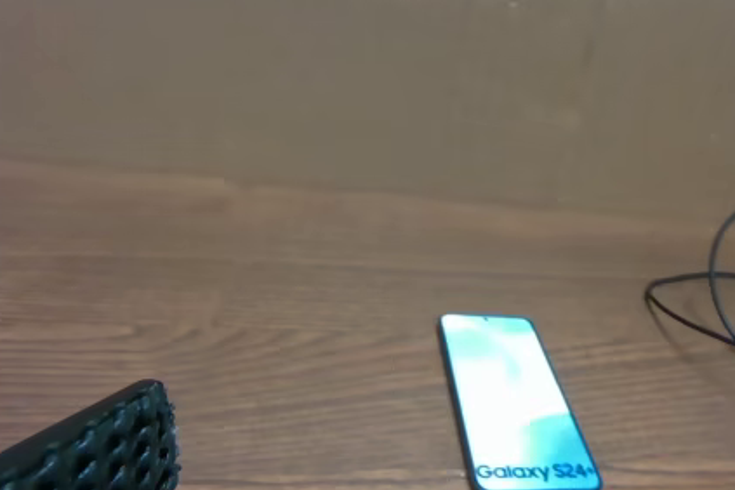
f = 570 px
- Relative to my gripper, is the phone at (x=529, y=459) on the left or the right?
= right
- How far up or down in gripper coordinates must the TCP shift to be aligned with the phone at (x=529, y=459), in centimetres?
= 19.9 down
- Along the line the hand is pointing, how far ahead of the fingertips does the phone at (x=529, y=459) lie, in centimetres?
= 15.8
